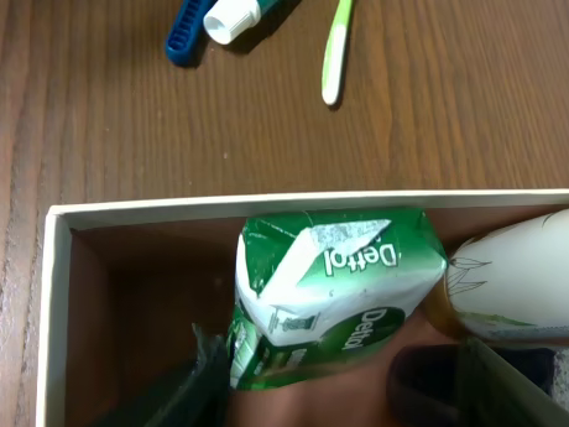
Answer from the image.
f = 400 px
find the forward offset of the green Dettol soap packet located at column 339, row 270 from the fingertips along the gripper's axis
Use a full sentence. Along the gripper's pointing direction, the green Dettol soap packet located at column 339, row 270 lies ahead of the fingertips by 0.6 inches.
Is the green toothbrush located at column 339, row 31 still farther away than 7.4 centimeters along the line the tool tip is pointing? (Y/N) Y.
